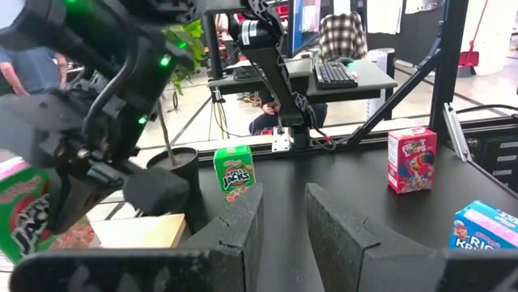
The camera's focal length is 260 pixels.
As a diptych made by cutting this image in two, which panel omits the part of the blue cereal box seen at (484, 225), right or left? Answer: left
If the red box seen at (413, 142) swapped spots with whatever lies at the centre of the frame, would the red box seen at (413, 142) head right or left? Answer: left
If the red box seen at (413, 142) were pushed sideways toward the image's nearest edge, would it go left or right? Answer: right
